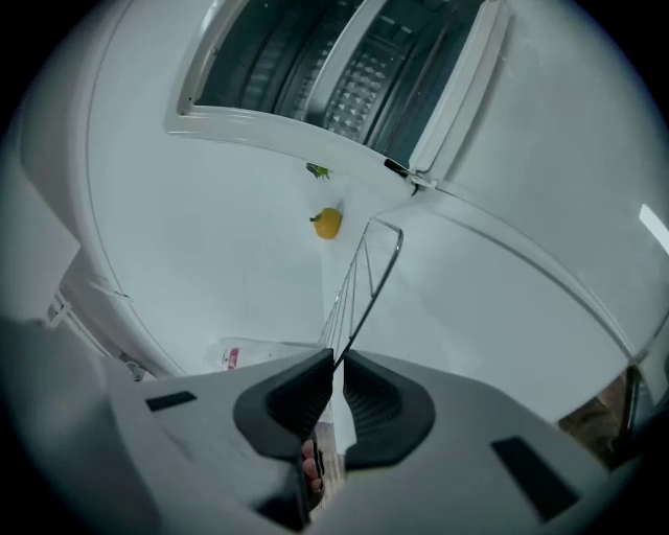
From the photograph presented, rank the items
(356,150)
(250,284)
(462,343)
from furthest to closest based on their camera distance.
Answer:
1. (250,284)
2. (356,150)
3. (462,343)

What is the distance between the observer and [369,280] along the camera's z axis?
0.224 meters

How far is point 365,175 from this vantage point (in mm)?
124

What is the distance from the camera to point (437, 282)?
0.386 ft

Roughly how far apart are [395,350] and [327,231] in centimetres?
38.7

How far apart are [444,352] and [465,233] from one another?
9.1 cm

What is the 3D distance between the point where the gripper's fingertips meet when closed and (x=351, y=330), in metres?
0.142

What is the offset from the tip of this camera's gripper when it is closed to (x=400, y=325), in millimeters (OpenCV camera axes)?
(70, 1, 39)

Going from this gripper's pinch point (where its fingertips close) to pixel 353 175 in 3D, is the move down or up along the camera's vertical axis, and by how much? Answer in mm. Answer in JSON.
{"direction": "up", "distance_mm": 137}

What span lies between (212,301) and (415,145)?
1014mm

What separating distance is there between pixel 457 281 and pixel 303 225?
1.746 ft

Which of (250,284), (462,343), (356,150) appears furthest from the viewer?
(250,284)

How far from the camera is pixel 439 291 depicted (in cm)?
11.4

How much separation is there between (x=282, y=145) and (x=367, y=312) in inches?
8.15

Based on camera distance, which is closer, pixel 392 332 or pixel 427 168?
pixel 427 168

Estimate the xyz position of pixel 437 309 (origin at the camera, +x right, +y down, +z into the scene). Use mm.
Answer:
(79, 31, 111)

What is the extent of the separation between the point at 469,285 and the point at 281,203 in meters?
0.550

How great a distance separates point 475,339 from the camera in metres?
0.077

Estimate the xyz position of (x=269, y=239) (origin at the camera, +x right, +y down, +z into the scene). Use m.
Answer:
(-0.262, -0.120, 0.571)

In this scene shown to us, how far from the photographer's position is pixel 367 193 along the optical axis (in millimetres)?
308

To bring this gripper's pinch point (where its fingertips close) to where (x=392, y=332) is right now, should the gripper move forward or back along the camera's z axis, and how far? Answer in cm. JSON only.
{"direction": "forward", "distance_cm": 4.7}

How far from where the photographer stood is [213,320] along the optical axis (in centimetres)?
82.0

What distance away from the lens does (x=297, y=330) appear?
37.70 inches

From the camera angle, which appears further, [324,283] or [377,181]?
[324,283]

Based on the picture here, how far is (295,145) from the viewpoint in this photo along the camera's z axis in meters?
0.104

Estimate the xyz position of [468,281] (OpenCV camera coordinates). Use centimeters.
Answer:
(9.1, 0.7, 9.1)

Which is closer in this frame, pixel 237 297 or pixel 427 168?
pixel 427 168
